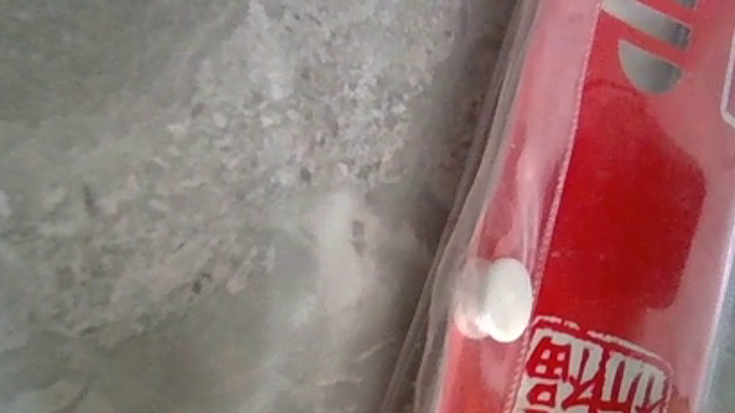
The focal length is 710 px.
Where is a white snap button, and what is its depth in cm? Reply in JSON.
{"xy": [496, 297], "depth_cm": 10.3}
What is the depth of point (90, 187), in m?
0.09
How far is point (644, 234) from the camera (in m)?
0.12
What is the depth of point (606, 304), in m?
0.12
